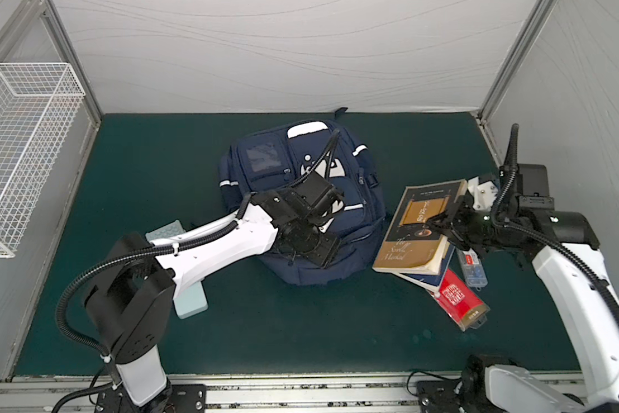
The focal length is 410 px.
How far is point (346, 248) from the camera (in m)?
0.90
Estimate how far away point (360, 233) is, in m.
0.91
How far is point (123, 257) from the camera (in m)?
0.45
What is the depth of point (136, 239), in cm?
48.1
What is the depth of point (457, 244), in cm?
72.1
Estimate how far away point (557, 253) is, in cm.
50.2
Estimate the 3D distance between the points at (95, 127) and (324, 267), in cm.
87.8
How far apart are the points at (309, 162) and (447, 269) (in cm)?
40.3
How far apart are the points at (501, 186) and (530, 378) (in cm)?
28.3
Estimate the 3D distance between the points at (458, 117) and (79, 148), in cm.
115.3
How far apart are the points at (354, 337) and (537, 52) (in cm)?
84.1
